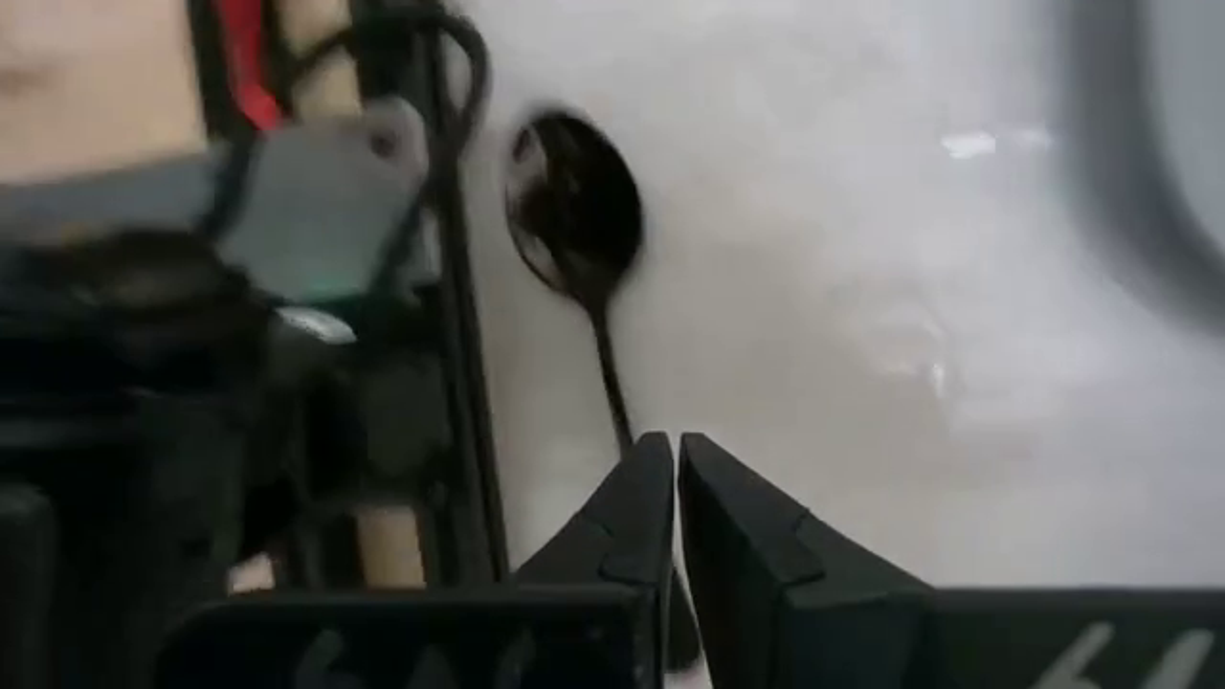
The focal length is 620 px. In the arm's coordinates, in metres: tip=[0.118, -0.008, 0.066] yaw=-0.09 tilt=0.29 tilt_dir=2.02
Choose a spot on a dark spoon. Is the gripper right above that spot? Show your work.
Dark spoon: at (580, 228)
Where the gripper would land: (694, 376)
Offset right in the image: about -0.038 m
Offset up in the image: about 0.049 m
Image right, in the arm's axes = (cos(yaw), sin(yaw)) = (cos(-0.09), sin(-0.09)) = (0.996, -0.090)
Image up, in the arm's axes = (-sin(yaw), cos(yaw)) = (0.090, 0.996)
Move = offset right * image right + offset up * image up = -0.038 * (0.996, -0.090) + 0.049 * (0.090, 0.996) = (-0.033, 0.052) m
Target = tip + move = (0.118, -0.008) + (-0.033, 0.052) = (0.085, 0.044) m
Distance to move = sqrt((-0.033)^2 + 0.052^2) = 0.062 m
Lined up (within 0.02 m)? 0.062 >= 0.02, so no
